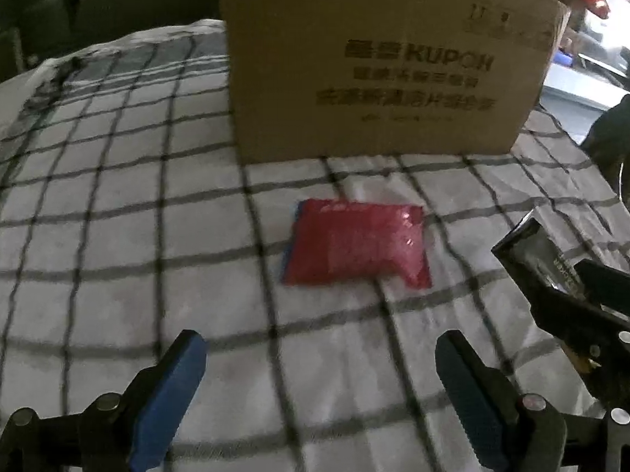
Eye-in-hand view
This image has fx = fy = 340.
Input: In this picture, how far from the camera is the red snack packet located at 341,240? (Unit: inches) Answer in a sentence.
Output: From where the picture was taken, the red snack packet located at 341,240 is about 6.9 inches away.
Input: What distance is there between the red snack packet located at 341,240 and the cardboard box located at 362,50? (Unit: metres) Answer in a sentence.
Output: distance from the red snack packet located at 341,240 to the cardboard box located at 362,50 is roughly 0.111 metres
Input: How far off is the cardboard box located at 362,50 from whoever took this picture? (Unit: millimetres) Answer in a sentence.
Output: Seen from the camera, the cardboard box located at 362,50 lies at a depth of 172 millimetres.
